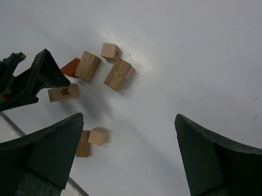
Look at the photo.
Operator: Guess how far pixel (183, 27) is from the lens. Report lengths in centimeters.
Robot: Looks like 34.1 cm.
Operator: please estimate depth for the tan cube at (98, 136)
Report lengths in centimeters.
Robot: It's roughly 34.4 cm from the lens.
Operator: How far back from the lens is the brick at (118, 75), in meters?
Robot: It's about 0.320 m away.
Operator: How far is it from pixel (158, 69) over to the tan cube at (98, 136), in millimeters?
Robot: It's about 194 mm.
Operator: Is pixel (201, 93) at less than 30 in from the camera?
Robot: Yes
